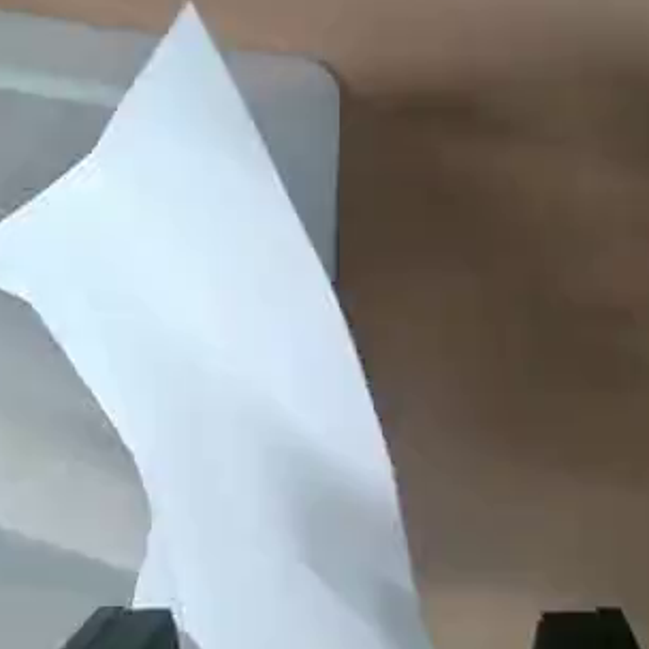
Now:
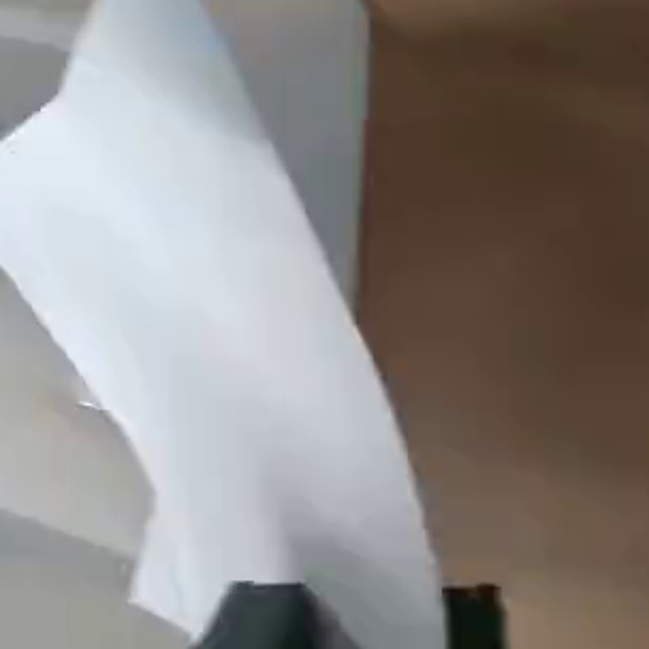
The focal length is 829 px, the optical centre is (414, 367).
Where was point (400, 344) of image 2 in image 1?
[373, 359]
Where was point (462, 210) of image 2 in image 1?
[419, 241]
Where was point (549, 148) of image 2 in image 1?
[486, 188]
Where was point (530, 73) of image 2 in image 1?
[468, 129]
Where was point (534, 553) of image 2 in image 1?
[496, 547]
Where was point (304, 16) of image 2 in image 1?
[288, 87]
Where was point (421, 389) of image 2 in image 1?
[392, 398]
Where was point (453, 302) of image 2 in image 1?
[416, 320]
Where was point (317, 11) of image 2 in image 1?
[298, 84]
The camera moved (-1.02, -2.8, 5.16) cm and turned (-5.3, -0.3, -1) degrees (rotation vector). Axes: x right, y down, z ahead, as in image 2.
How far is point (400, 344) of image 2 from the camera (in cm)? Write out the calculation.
Match in image 1: (373, 359)
Lens distortion: small
Corrected for the turn = (373, 359) rotated by (5.3, 0.3, 1) degrees = (378, 281)
Disparity in y = 281 - 344 = -63 px
Pixels from centre = 281 - 367 = -86 px
Depth = (focal length · move down - pixels from centre · move ahead) / disparity = (829 · (-2.8) - (-86) · 5.16) / (-63) = (-2321.2 - (-443.76)) / (-63) = -1877.44 / (-63) = 29.8 cm
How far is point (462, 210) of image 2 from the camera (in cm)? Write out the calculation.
Match in image 1: (419, 241)
Lens distortion: small
Corrected for the turn = (419, 241) rotated by (5.3, 0.3, 1) degrees = (426, 161)
Disparity in y = 161 - 210 = -49 px
Pixels from centre = 161 - 367 = -206 px
Depth = (focal length · move down - pixels from centre · move ahead) / disparity = (829 · (-2.8) - (-206) · 5.16) / (-49) = (-2321.2 - (-1062.96)) / (-49) = -1258.24 / (-49) = 25.7 cm
